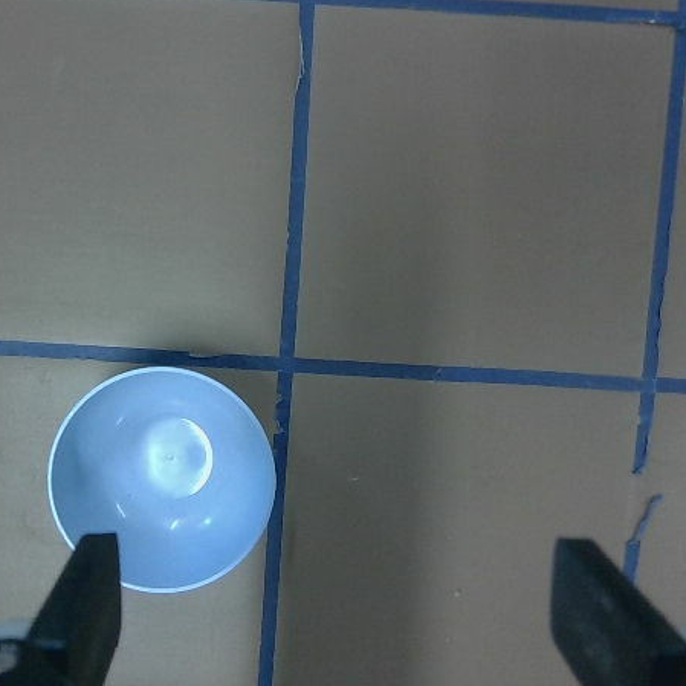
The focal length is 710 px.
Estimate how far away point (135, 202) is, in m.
0.46
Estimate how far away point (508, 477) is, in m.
0.47
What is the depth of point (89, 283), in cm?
46.9
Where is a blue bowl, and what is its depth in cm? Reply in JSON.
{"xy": [162, 457], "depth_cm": 47.1}
